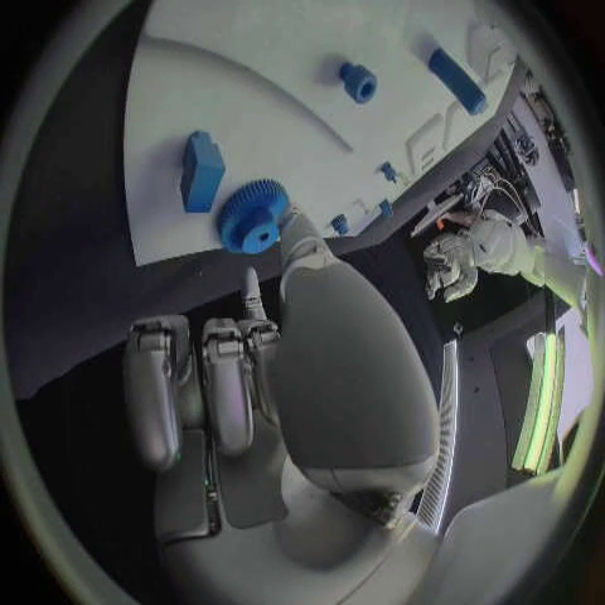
Camera-to-gear at (252, 218) range? Answer in m. Leave out the unit. 0.109
Compare the spot at pixel (434, 313) with the small blue block at (201, 170): which one is closer to the camera? small blue block at (201, 170)
Is the camera more than 0.07 m away from the spot at pixel (398, 145)? Yep.
Which would the camera see as farther away: the spot at pixel (434, 369) or the spot at pixel (154, 266)? spot at pixel (434, 369)
distance camera the spot at pixel (324, 226)
Answer in m. Leave out the unit. 0.232
If I'm looking through this camera, how far away is the spot at pixel (366, 190)? Answer in m. Leave out the unit. 0.197
In this picture, how far from the camera is the spot at pixel (251, 248)? Answer in m. Leave out the unit. 0.127
